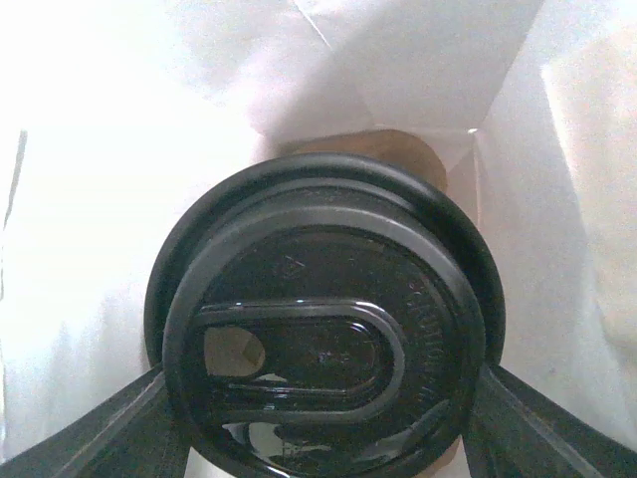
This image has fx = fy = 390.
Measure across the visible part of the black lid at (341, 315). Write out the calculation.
Real size ≈ 8.8 cm
Endpoints: (145, 315), (503, 315)
Size in pixels = 503 - 145 = 358 px
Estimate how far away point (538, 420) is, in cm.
6.2
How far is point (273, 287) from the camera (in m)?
0.08
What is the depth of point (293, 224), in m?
0.08
